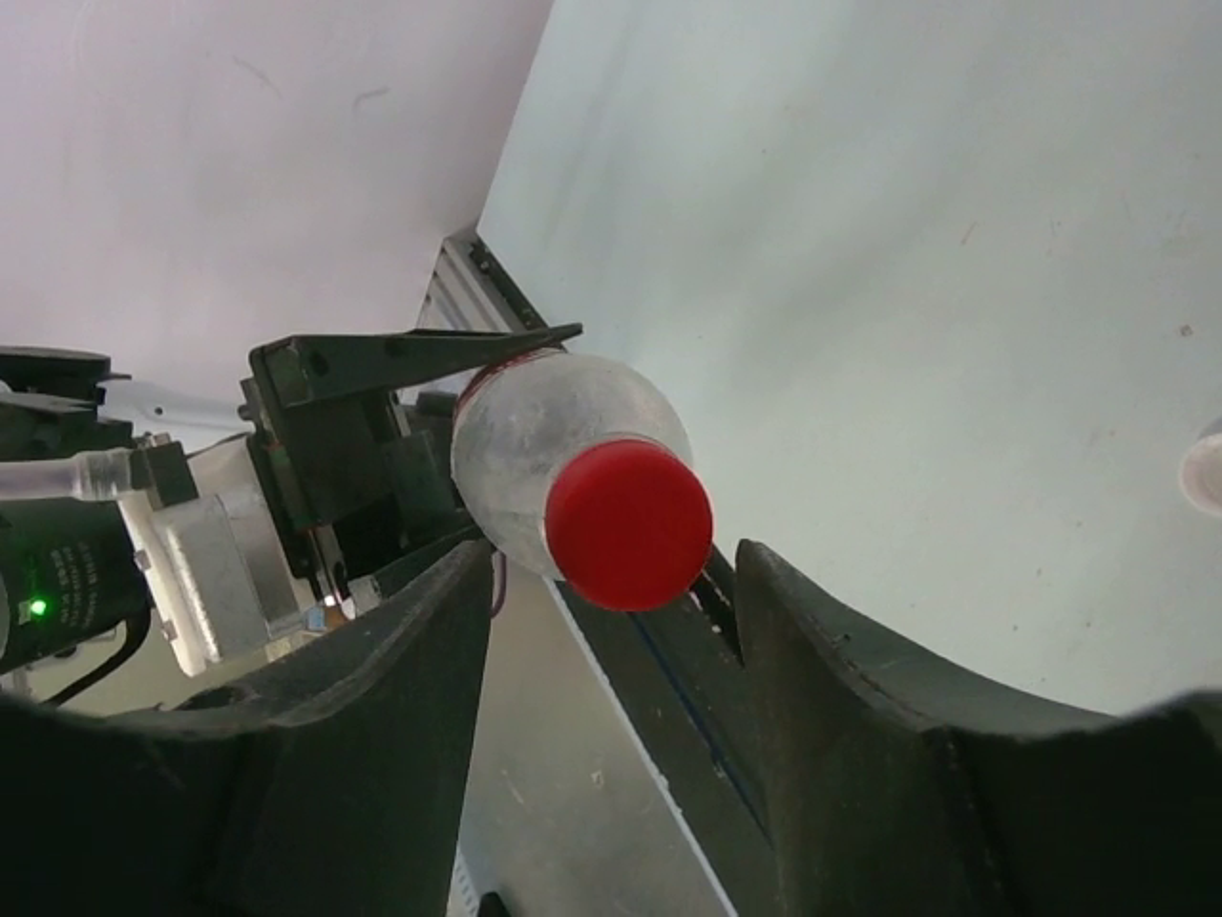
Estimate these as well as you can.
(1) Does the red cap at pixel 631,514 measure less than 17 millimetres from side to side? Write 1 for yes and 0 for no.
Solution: 0
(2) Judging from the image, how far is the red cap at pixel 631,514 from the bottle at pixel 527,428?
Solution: 73 millimetres
